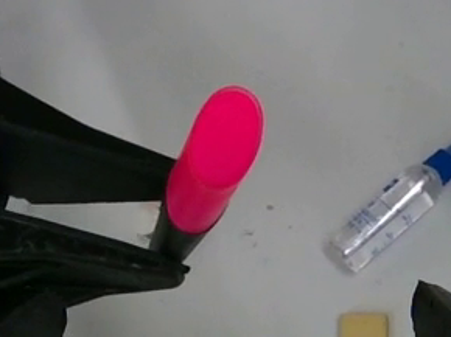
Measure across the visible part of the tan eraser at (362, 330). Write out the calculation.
Actual size ≈ 3.3 cm
Endpoints: (339, 330), (388, 330)
Size in pixels = 388 - 339 = 49 px
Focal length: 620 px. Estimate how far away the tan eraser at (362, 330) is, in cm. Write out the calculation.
Depth = focal length · actual size / size in pixels = 620 · 3.3 / 49 = 41.8 cm
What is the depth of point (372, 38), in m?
0.517
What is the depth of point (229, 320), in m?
0.474
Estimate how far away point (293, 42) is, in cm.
54.4
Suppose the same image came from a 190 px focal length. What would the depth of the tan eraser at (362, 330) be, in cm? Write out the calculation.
Depth = focal length · actual size / size in pixels = 190 · 3.3 / 49 = 12.8 cm
